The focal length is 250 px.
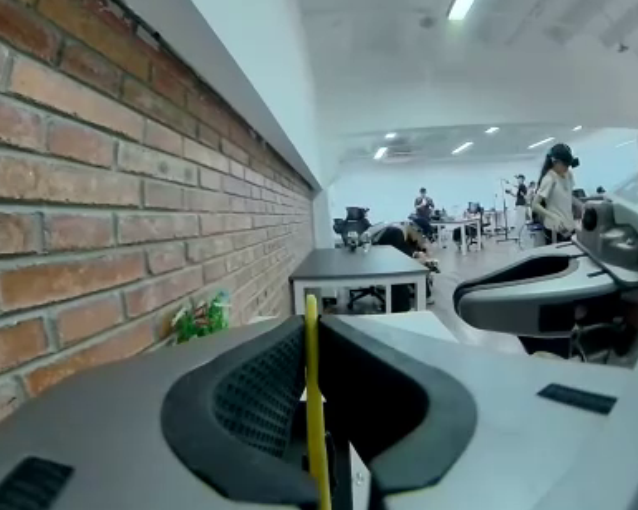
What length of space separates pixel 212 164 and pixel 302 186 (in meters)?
1.69

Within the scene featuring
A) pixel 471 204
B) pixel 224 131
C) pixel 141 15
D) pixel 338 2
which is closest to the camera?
pixel 141 15

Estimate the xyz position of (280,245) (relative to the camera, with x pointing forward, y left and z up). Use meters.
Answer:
(1.399, 0.212, 0.048)

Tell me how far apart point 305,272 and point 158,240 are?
1.29 meters

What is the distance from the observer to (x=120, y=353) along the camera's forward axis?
1.085ft

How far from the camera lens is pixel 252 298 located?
3.055ft

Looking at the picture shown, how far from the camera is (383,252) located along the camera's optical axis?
7.549ft

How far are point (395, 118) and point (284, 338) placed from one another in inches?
136.11

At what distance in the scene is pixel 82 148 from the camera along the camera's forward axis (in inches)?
9.47

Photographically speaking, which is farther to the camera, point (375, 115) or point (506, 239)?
point (506, 239)

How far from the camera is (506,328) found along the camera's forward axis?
0.15 meters

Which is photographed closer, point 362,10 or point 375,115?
point 362,10

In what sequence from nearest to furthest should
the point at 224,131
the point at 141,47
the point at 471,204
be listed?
the point at 141,47
the point at 224,131
the point at 471,204

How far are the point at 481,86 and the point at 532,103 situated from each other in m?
0.96

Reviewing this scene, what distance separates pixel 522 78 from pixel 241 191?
14.103 ft

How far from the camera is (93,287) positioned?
286mm

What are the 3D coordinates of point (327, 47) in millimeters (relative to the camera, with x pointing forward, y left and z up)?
(2443, -127, 2575)

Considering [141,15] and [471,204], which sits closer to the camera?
[141,15]

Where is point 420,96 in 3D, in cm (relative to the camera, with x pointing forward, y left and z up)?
(274.9, -138.0, 202.7)

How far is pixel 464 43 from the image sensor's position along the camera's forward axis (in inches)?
92.82

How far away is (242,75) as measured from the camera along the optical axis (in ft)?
1.54

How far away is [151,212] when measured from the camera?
0.40 metres

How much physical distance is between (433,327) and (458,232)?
5.45m
